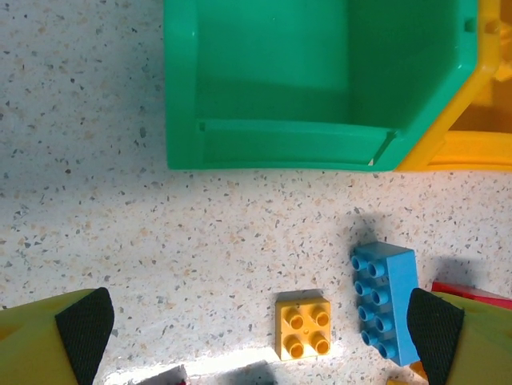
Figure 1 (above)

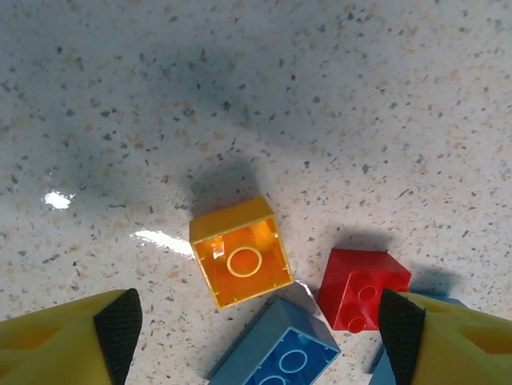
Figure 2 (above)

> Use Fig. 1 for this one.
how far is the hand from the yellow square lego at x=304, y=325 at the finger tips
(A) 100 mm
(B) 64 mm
(A) 100 mm
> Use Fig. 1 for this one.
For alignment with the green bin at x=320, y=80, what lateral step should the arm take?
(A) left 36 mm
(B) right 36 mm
(B) right 36 mm
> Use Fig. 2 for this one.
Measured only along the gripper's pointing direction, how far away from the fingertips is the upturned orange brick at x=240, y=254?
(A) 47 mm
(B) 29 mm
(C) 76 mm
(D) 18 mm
(B) 29 mm
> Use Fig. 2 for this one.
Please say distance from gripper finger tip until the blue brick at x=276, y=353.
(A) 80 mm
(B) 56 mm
(B) 56 mm
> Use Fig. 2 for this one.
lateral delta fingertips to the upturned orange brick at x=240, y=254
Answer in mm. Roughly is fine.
left 8 mm
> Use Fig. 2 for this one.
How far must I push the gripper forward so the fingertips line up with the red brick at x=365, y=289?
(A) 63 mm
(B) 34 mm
(B) 34 mm
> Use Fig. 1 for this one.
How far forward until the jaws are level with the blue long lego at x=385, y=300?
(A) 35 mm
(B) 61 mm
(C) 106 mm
(B) 61 mm
